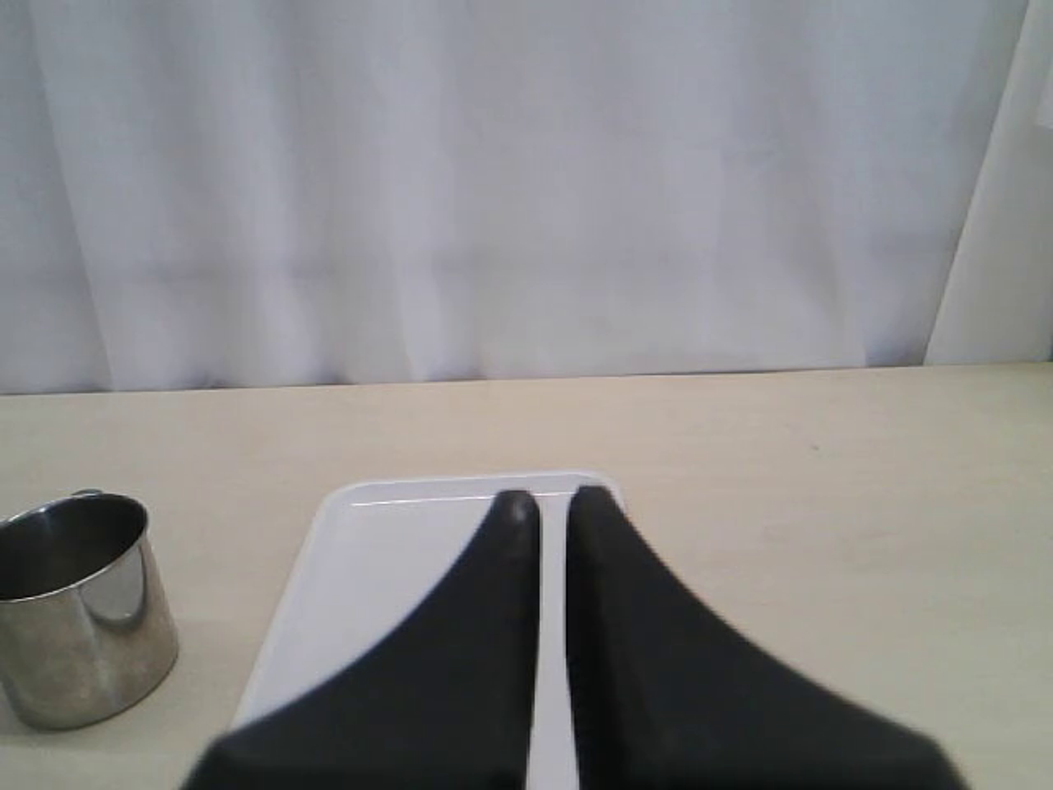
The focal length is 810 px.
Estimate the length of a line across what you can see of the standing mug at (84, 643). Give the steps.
Physical size ≈ 11.3 cm
Edges: (50, 503), (104, 720)
Size in the image = √((104 - 50)² + (720 - 503)²) = 224 px
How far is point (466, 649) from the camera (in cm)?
7.3
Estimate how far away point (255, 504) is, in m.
0.564
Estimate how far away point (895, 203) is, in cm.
67.3
